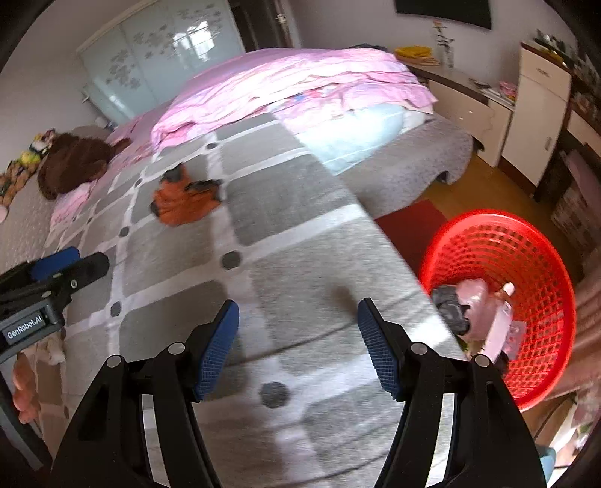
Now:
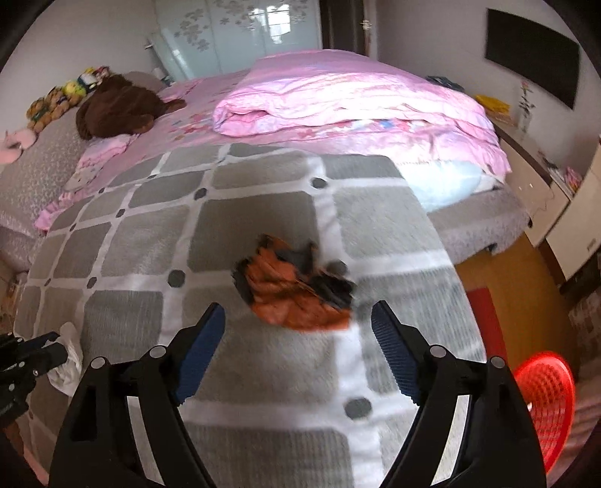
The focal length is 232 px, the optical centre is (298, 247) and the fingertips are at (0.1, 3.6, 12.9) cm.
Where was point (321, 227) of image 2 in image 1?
[209, 168]
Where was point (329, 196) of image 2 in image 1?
[217, 150]
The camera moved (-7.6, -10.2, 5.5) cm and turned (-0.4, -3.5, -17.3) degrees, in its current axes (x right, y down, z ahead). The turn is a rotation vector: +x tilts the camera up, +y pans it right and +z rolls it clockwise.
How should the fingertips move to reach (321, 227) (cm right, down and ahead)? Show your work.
Same point in image 1: (209, 168)
Lens distortion: too large to triangulate
Estimated depth: about 19.5 cm
Right of the camera = (x - centre x) * depth / focal length = (321 - 298) * 19.5 / 232 = 1.9 cm
Down from the camera = (y - centre y) * depth / focal length = (227 - 247) * 19.5 / 232 = -1.7 cm
Offset = (right, down, depth) - fingertips = (1.9, -1.7, 19.5) - (0.1, 3.6, 12.9) = (1.8, -5.3, 6.6) cm
If I closed now, would that point be between the fingertips? no
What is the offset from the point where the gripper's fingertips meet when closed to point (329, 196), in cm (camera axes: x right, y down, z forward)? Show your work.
Same point in image 1: (217, 150)
Lens distortion: too large to triangulate
Estimated depth: about 21.8 cm
Right of the camera = (x - centre x) * depth / focal length = (329 - 298) * 21.8 / 232 = 2.9 cm
Down from the camera = (y - centre y) * depth / focal length = (196 - 247) * 21.8 / 232 = -4.8 cm
Offset = (right, down, depth) - fingertips = (2.9, -4.8, 21.8) - (0.1, 3.6, 12.9) = (2.8, -8.4, 8.9) cm
If I closed now, would that point be between the fingertips? no
